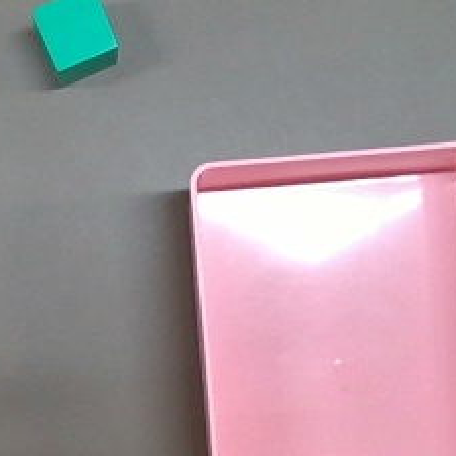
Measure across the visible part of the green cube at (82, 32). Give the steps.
True size: about 4.8 cm
Opposite edges: (46, 47), (108, 22)
Apparent size = sqrt((108 - 46)^2 + (47 - 22)^2) = 67 px
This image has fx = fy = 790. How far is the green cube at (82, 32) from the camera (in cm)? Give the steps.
Depth = focal length * true size / apparent size = 790 * 4.8 / 67 = 56.6 cm
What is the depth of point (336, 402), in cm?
64.7
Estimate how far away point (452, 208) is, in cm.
63.1
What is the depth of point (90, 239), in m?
0.631
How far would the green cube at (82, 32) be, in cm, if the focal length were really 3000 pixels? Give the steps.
Depth = focal length * true size / apparent size = 3000 * 4.8 / 67 = 214.9 cm
